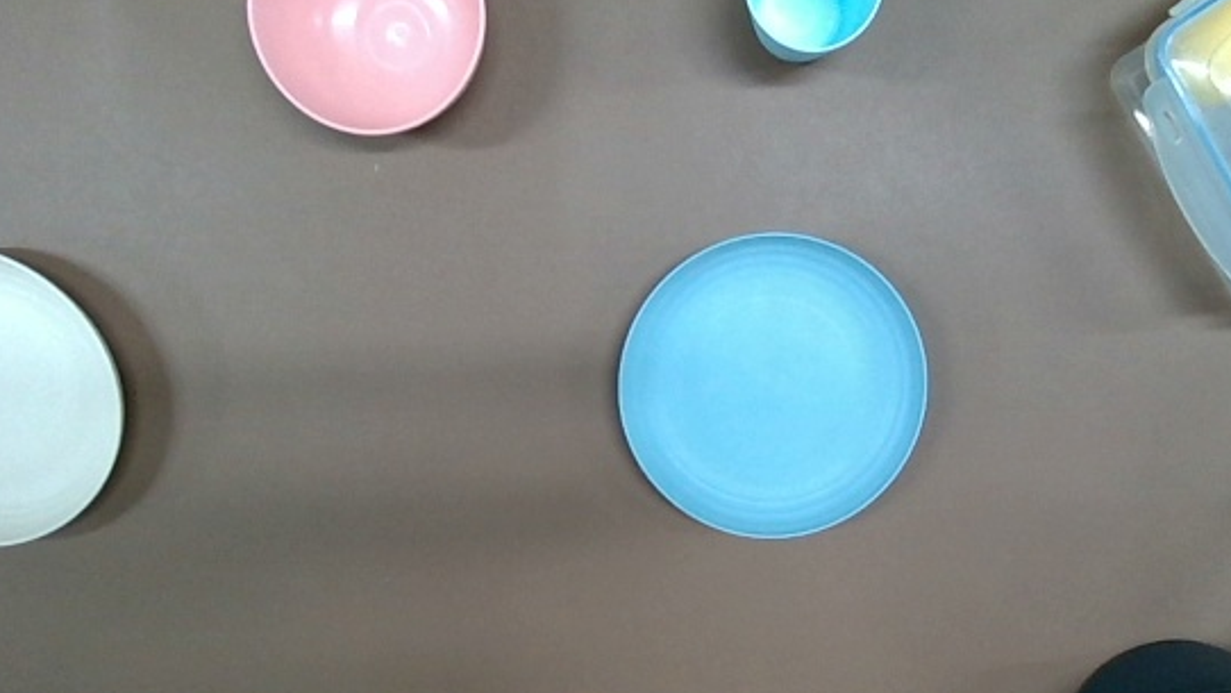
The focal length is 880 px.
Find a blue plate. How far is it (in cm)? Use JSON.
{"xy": [773, 382], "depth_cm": 59.0}
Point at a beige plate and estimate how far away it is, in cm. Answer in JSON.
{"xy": [35, 396], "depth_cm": 56.4}
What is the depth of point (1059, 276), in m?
0.583
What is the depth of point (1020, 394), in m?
0.596
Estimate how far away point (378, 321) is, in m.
0.584
